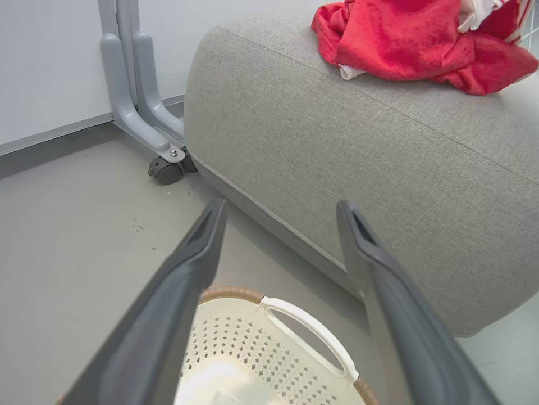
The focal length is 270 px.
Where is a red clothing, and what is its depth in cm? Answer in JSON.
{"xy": [407, 45], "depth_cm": 28.2}
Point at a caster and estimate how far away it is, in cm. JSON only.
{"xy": [163, 168], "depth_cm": 58.2}
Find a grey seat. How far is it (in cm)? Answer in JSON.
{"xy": [390, 168], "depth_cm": 30.3}
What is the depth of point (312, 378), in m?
0.313
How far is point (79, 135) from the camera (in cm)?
66.0
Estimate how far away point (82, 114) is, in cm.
56.3
